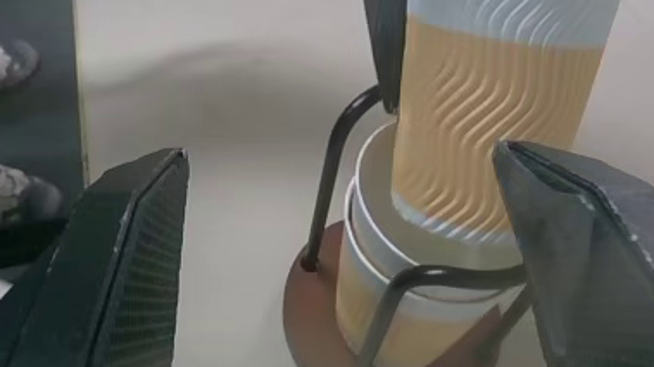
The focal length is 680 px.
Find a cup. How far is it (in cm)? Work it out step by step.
Position in the image: (506, 42)
Edges: (402, 97), (580, 118)
Size in the image = sqrt((580 - 402)^2 + (118 - 97)^2) = 179 px
Actual size: about 5.0 cm
Distance from the camera = focal length * actual size / size in the image = 680 * 5.0 / 179 = 19.0 cm
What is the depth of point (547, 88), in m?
0.182
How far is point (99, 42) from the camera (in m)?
0.437
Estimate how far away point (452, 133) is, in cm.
19.6
